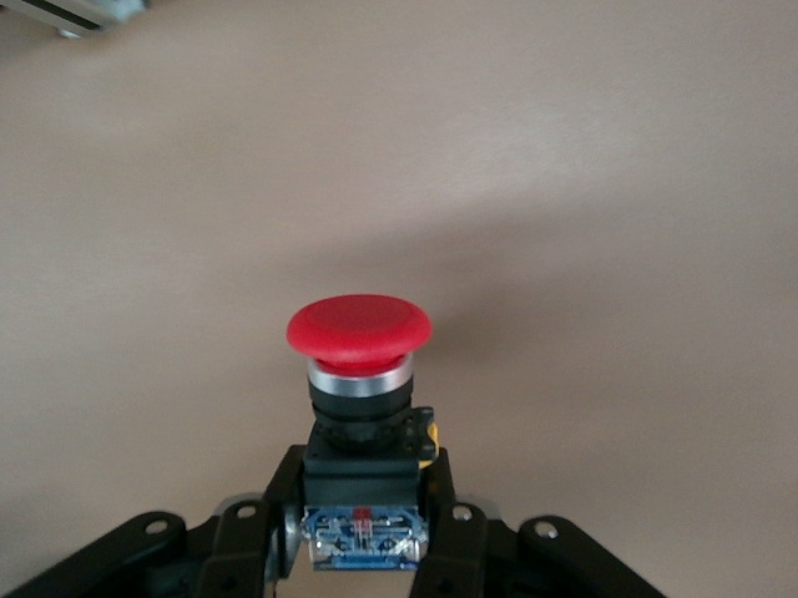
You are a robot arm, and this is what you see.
The width of the red-capped button is 3.9 cm.
The distance from the camera to the red-capped button comes out to 12.4 cm.
